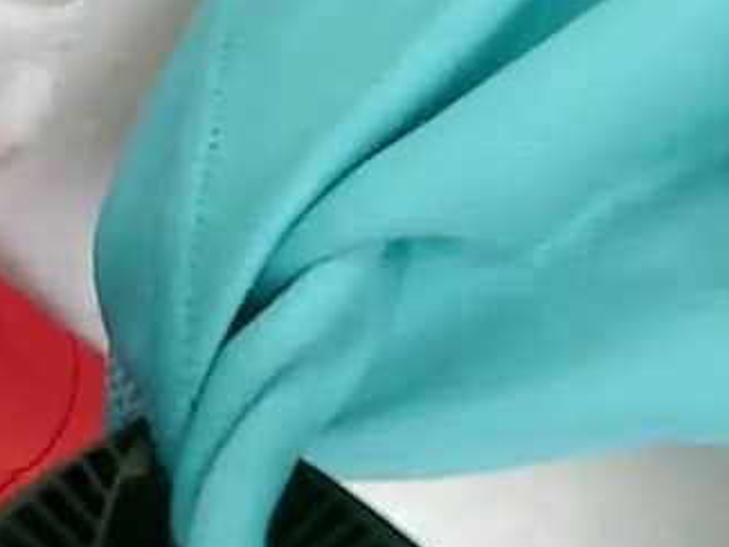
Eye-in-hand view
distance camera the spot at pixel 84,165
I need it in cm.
19.3

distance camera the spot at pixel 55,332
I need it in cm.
17.8

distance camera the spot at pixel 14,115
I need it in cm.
17.9

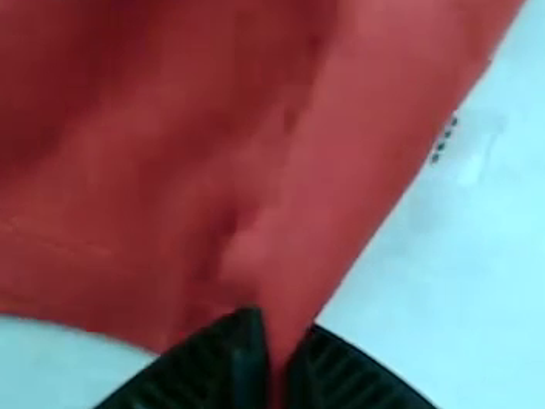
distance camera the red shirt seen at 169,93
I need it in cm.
14.4

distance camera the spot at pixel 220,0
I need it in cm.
13.6

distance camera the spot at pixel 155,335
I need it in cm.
16.1

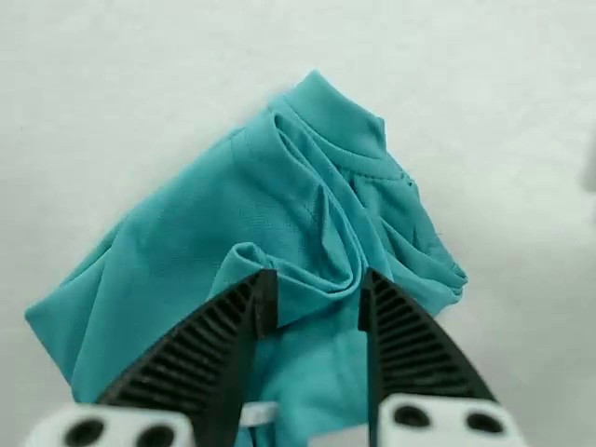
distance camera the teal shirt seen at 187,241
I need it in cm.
17.0

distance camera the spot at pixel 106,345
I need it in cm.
17.7

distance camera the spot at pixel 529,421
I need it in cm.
20.7

